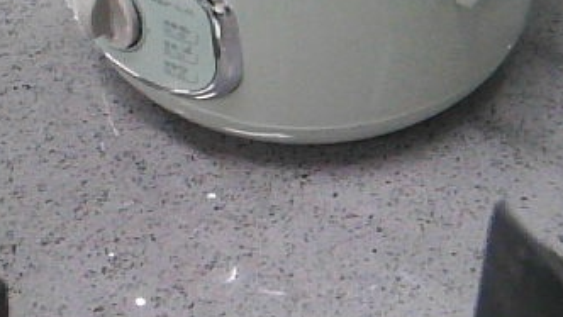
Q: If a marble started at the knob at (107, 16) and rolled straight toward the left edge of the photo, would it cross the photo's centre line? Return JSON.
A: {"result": "no"}
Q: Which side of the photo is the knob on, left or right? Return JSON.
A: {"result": "left"}
